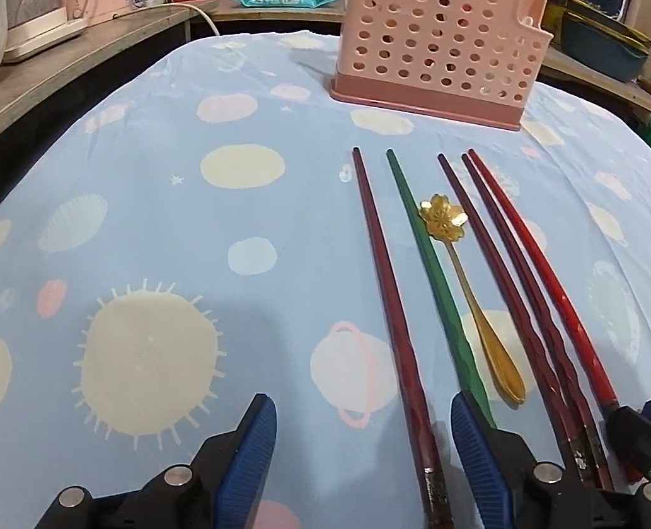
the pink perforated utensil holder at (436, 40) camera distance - 27.0cm
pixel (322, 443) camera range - 12.0cm
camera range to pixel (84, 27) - 43.3cm
